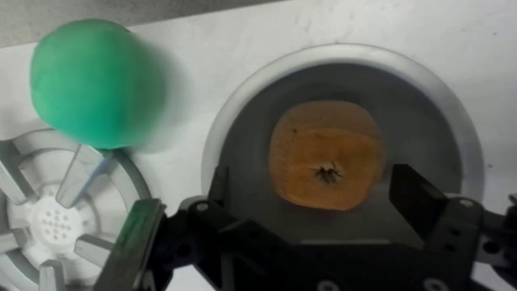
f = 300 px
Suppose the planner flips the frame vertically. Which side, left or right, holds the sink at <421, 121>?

right

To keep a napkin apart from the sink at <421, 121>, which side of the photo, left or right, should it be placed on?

left

